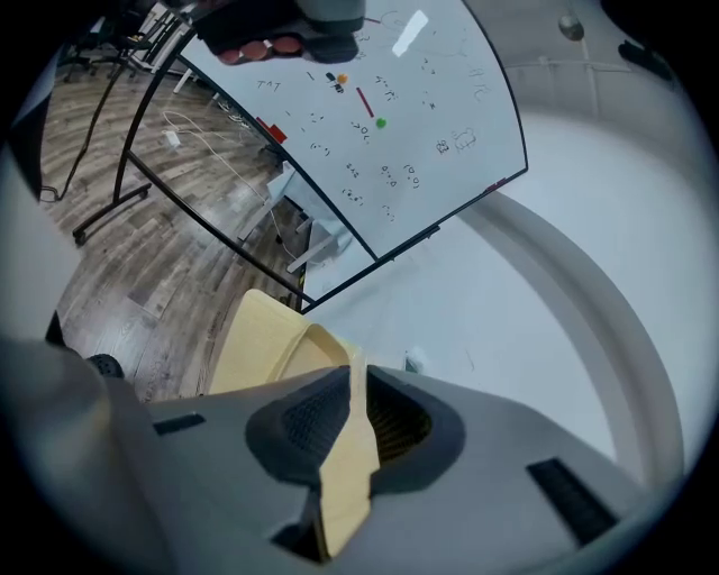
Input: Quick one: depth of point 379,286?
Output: 921 mm
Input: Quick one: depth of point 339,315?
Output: 990 mm
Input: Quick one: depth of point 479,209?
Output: 771 mm
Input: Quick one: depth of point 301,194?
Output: 997 mm
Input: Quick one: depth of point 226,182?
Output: 1251 mm
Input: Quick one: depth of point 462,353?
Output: 513 mm
